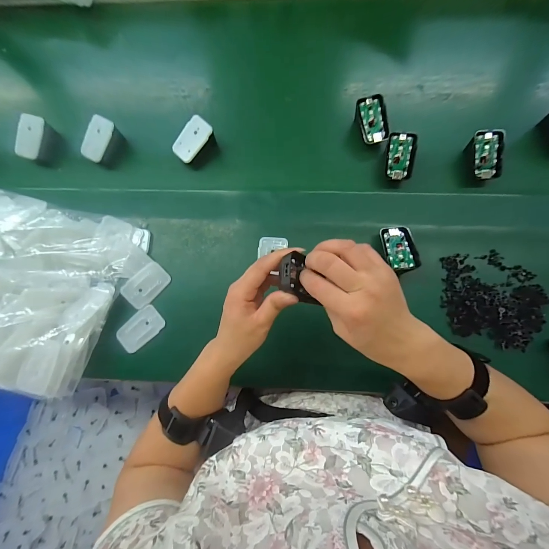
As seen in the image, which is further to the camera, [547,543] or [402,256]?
[402,256]

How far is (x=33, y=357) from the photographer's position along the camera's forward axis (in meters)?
0.37

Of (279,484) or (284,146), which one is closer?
(279,484)

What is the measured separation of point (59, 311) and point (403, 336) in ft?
1.44

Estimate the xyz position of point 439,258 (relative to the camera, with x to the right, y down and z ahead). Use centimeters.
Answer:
(24.7, -2.5, 42.6)

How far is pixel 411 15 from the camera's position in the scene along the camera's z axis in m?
0.61

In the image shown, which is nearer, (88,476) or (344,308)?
(344,308)

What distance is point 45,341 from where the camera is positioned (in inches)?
14.53

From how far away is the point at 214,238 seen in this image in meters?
0.44

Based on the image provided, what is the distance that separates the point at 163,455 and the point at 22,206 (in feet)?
1.26

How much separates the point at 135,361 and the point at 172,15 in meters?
0.63

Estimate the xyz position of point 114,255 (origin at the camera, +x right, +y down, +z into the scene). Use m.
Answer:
(-0.236, -0.028, 0.421)

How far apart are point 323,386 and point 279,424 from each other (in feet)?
0.57

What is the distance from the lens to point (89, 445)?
1.941 ft

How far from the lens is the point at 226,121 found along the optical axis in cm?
66.3

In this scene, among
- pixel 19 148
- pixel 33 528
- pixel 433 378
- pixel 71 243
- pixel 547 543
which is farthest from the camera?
pixel 33 528

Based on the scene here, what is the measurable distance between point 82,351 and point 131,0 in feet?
2.08

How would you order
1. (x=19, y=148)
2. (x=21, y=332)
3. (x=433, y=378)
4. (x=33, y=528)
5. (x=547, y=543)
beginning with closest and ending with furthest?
(x=547, y=543) < (x=433, y=378) < (x=21, y=332) < (x=19, y=148) < (x=33, y=528)

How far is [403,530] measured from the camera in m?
0.18

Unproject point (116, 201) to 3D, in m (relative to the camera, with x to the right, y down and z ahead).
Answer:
(-0.246, -0.114, 0.442)

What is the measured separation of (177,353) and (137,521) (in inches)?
8.68

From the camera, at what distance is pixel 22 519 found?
1.788 feet

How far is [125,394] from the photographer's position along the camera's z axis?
0.62m
